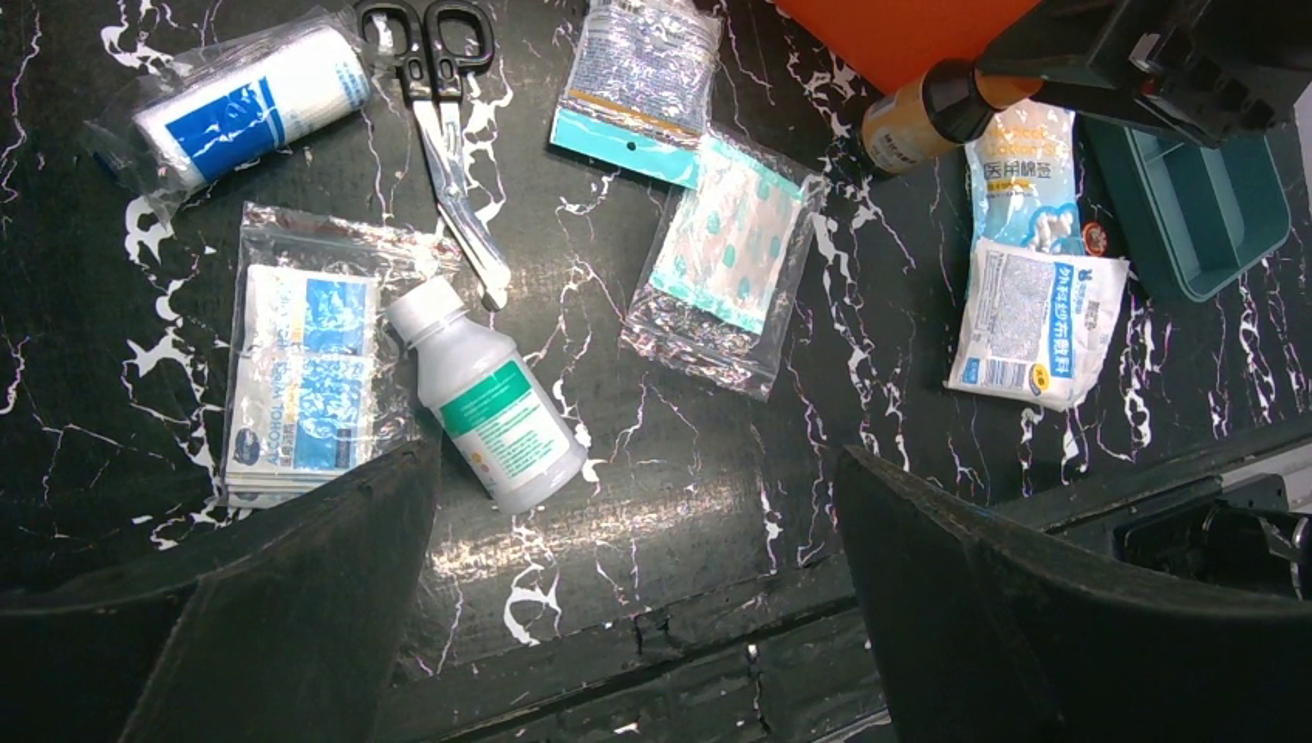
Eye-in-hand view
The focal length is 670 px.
After mirroring the image top-to-bottom, is the white packet at pixel column 1045, row 297 on the left or right side?

Right.

Of two statements, 'the white packet at pixel column 1045, row 297 is left of the centre' and 'the white packet at pixel column 1045, row 297 is right of the centre', which is false, the second or the first?

The first.

